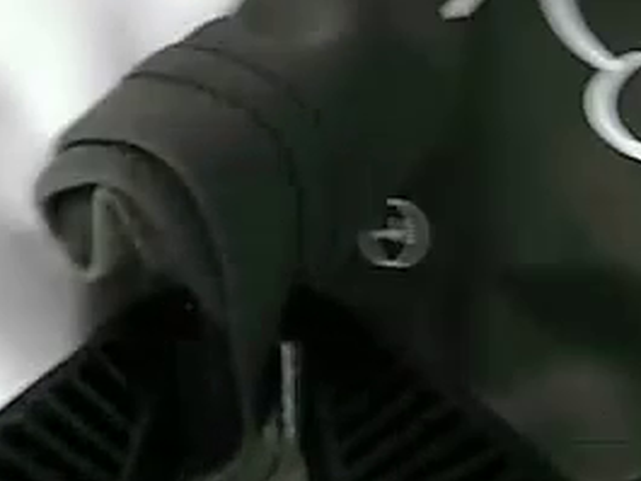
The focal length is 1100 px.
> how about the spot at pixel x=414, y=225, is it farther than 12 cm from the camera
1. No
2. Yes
2
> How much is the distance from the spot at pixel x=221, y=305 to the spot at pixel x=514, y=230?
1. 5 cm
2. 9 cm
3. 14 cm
1
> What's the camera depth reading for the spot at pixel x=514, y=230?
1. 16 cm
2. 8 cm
1
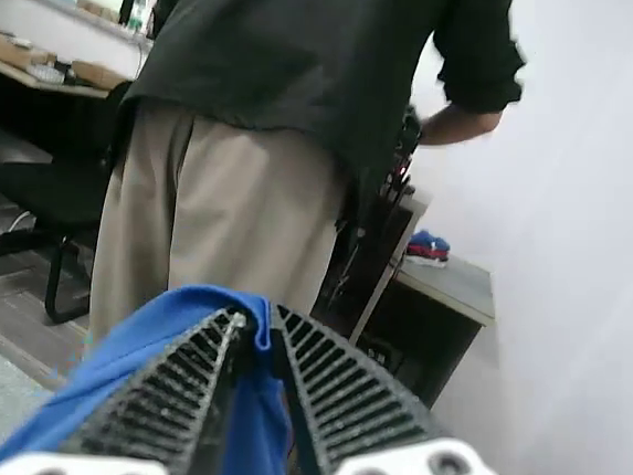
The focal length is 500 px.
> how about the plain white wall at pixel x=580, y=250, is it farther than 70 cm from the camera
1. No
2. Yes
2
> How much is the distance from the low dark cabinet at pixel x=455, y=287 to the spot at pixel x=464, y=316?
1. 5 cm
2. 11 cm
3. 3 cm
2
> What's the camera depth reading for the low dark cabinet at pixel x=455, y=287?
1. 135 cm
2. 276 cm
1
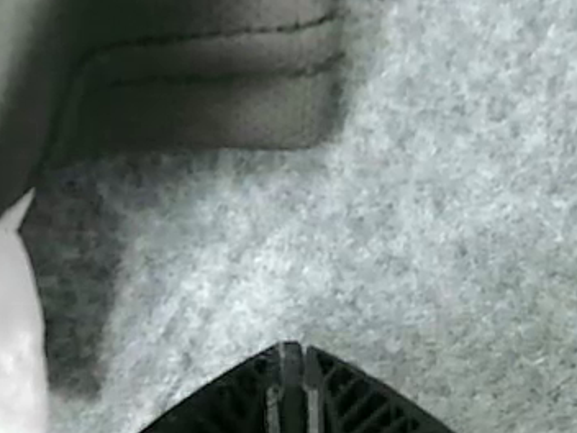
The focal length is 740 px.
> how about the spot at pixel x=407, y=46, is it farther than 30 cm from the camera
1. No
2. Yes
1
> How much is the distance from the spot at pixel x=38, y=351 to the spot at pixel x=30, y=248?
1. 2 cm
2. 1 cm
1
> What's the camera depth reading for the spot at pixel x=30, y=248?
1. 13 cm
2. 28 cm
1
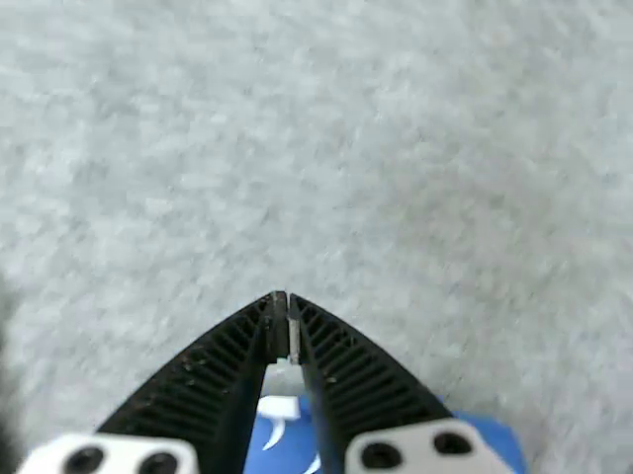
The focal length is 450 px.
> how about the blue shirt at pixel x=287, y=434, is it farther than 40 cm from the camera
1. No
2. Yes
1
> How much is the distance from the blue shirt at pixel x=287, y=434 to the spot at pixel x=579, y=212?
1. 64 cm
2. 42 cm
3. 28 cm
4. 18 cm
4
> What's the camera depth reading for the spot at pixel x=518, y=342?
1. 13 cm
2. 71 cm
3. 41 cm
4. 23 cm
4
